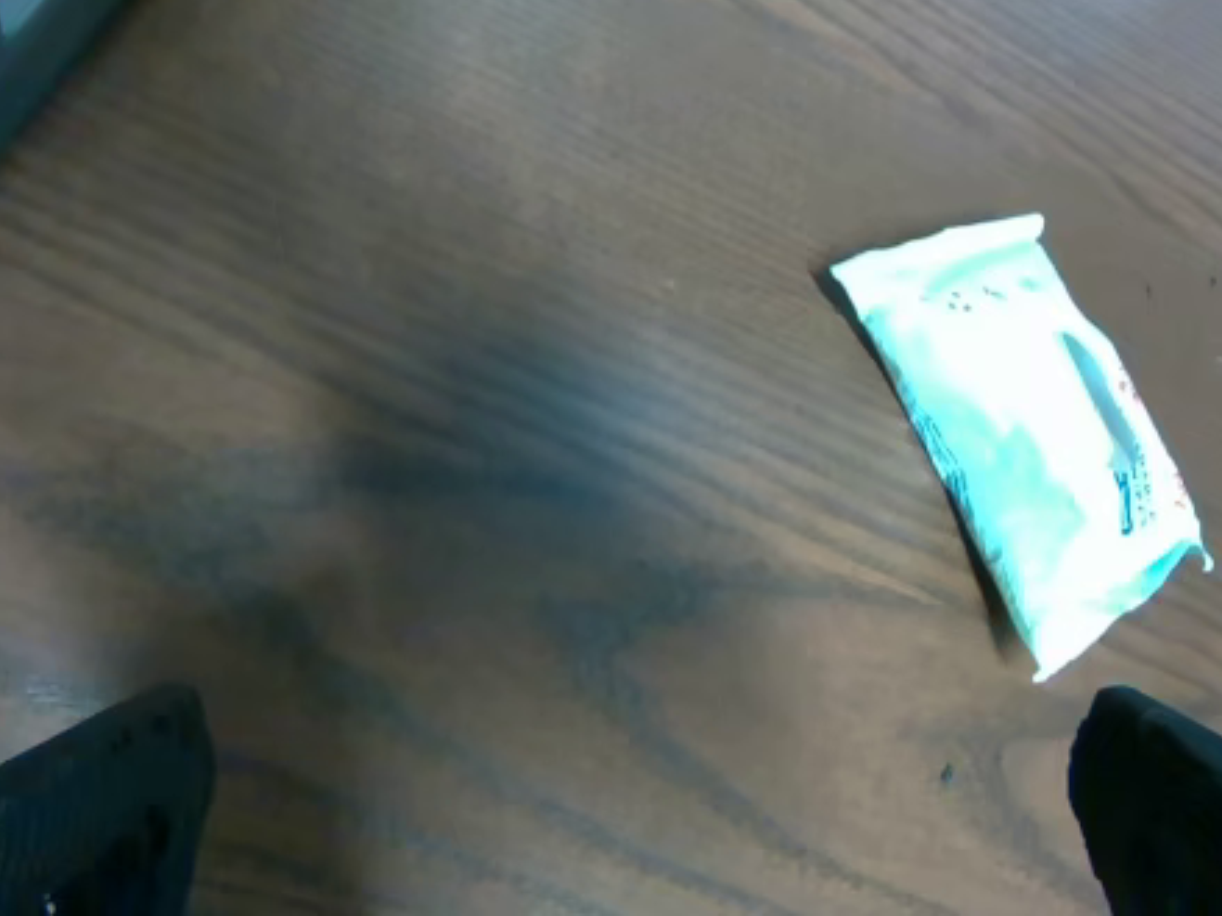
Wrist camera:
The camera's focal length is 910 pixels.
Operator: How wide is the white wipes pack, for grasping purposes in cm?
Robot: 6.0
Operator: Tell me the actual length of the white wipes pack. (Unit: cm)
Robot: 11.9
